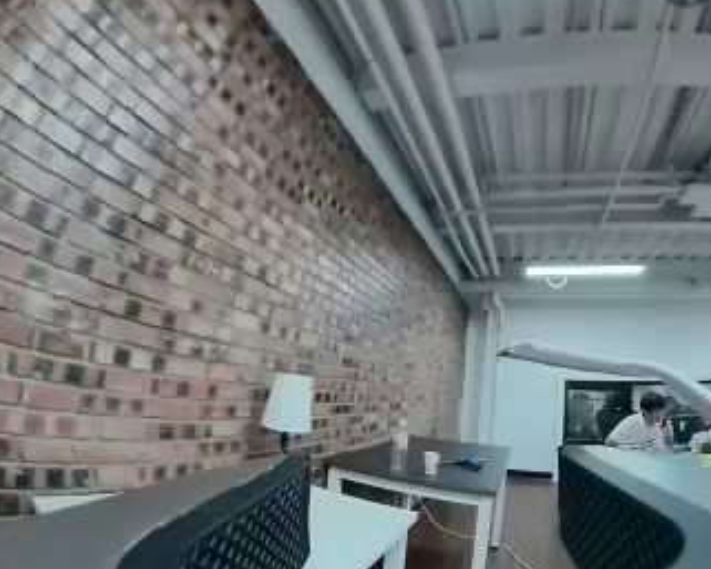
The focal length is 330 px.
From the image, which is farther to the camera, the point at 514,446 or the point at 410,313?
the point at 514,446

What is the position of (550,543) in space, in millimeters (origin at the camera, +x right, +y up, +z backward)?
(1299, -1919, -1772)

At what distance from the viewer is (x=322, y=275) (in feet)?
5.114

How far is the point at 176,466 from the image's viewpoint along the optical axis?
0.895 metres

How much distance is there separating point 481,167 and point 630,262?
188.6cm

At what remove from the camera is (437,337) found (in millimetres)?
3200

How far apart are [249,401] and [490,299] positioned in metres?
3.502

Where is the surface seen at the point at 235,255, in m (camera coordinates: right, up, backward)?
(-0.401, 0.095, -1.134)

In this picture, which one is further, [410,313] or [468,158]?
[410,313]

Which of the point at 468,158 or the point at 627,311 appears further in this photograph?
the point at 627,311

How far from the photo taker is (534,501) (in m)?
2.651

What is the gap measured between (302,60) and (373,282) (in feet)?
3.992

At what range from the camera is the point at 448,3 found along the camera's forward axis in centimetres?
140.2

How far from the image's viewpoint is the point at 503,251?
3858mm

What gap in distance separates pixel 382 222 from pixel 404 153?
2.206ft

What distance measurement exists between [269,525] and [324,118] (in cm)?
168.4

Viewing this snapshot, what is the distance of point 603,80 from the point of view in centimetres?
124.9

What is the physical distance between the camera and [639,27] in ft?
3.558

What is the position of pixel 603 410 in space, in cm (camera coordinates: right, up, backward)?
(292.2, -157.6, -316.3)

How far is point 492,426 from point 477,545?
10.384ft

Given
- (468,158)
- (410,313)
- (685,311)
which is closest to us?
(468,158)

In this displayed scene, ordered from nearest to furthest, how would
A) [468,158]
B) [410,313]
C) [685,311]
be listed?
[468,158], [410,313], [685,311]

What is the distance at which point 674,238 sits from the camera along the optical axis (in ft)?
8.341
